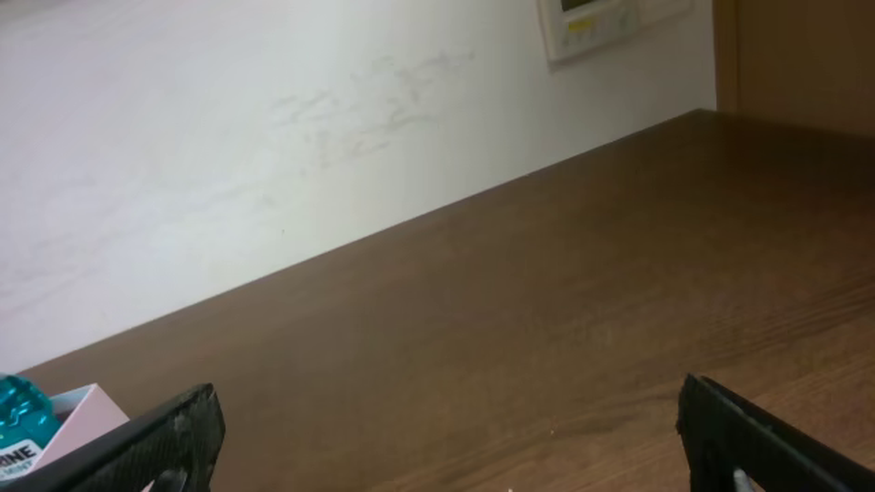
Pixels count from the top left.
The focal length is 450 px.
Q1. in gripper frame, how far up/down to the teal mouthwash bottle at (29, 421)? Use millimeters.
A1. Shift 143 millimeters down.

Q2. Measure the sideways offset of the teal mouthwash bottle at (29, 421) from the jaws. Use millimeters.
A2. Should be 252 millimeters left.

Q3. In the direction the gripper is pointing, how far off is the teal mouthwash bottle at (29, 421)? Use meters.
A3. About 0.130 meters along the axis.

